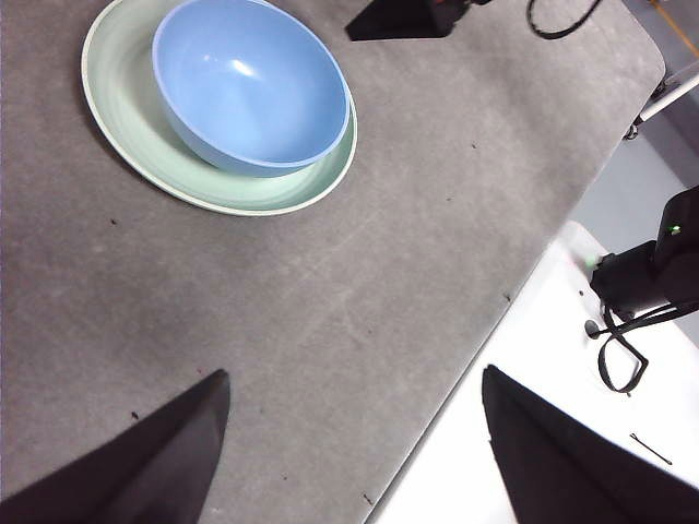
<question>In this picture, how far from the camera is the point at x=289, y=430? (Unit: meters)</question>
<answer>0.327 m from the camera.</answer>
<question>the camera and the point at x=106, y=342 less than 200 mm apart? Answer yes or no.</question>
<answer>no</answer>
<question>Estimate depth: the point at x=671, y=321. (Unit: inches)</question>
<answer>It's about 22.2 in away.</answer>
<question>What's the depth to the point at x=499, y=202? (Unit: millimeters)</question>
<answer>About 501 mm.</answer>
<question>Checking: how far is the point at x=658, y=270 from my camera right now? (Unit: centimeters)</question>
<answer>Close to 46.1 cm.</answer>
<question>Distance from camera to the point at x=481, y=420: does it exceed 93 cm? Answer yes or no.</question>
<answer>no</answer>
